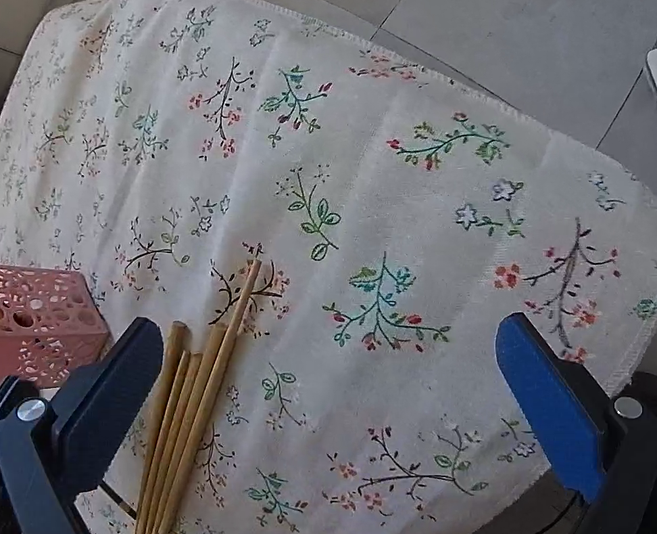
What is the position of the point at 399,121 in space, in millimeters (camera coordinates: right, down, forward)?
(32, -64, 177)

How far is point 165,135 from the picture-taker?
24.8 centimetres

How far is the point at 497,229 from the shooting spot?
0.518 feet

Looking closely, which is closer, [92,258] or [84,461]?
[84,461]

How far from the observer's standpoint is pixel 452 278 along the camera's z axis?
0.167m

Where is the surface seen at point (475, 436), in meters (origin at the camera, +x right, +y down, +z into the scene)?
(0.062, 0.075, 0.162)

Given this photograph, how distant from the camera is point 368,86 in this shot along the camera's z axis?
185mm

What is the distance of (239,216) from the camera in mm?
218

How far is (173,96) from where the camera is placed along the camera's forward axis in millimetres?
246

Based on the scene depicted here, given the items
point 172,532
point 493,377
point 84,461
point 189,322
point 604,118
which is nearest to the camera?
point 84,461

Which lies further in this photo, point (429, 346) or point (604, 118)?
point (604, 118)

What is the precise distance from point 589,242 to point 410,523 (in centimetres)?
15.1

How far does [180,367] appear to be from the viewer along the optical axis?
235 mm

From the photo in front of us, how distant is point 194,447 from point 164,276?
0.111 m

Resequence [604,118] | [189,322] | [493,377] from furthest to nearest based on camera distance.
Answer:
[604,118], [189,322], [493,377]

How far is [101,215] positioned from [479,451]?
292mm

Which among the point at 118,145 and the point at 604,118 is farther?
the point at 604,118

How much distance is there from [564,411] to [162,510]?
0.294m

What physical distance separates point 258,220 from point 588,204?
0.157m

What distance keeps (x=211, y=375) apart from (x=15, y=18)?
4.009 ft

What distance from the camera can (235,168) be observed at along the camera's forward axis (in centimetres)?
21.9

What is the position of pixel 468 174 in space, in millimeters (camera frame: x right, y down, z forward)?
(58, -37, 162)

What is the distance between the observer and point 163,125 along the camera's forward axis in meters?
0.249
